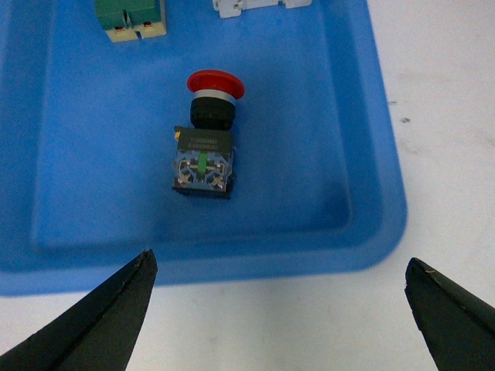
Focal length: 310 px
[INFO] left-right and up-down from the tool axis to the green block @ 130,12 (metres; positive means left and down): [0.087, -0.070]
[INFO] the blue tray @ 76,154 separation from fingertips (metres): 0.179
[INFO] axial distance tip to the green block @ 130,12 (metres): 0.161
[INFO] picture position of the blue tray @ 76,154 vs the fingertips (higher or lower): higher
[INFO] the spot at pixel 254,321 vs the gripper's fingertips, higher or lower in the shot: lower
